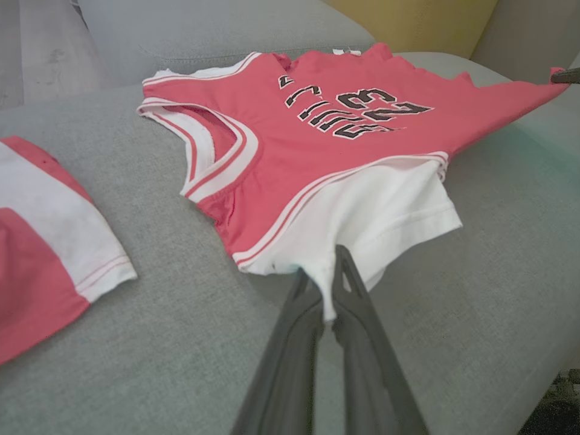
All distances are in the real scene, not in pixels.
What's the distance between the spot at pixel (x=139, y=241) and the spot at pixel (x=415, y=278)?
19.3 centimeters
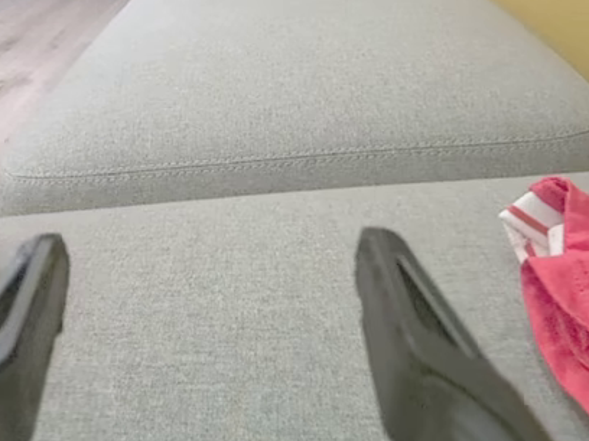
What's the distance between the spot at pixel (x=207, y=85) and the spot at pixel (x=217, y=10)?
26.7 centimeters
